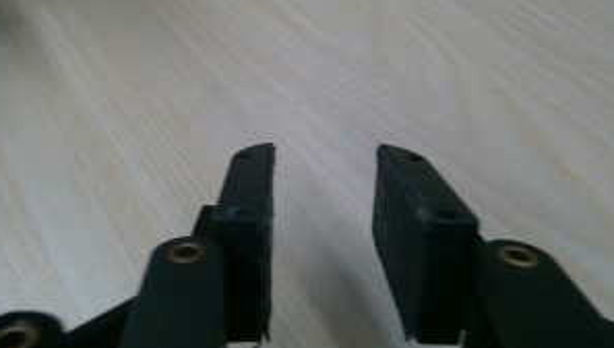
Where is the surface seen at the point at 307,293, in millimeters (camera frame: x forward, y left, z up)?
(128, 0, -33)

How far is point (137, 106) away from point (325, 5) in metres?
0.087

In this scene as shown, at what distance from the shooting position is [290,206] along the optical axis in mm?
141

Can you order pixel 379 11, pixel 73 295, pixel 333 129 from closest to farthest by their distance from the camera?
pixel 73 295
pixel 333 129
pixel 379 11

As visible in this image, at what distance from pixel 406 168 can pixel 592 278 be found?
0.258 feet

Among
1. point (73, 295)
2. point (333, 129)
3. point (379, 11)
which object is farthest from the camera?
point (379, 11)

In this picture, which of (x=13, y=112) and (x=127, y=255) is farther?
(x=13, y=112)

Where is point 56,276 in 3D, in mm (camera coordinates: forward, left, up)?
(130, 74, -30)

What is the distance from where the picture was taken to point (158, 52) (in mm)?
173

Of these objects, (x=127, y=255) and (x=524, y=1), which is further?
(x=524, y=1)

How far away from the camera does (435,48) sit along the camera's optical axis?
0.172 m

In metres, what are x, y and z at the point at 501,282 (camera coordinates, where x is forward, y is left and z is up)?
(0.065, -0.027, -0.015)

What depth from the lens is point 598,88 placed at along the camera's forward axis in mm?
162

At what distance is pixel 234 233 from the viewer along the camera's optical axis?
73 millimetres

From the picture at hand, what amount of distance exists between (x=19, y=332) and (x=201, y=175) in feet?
0.300

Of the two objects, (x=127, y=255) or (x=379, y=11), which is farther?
(x=379, y=11)

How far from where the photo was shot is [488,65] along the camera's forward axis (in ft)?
0.551

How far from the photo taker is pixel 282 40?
175mm

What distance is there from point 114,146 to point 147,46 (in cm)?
4.7

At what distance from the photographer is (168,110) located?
0.159 metres

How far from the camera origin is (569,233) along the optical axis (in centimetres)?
13.7

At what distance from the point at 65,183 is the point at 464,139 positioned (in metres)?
0.134

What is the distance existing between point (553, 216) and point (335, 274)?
0.068 meters
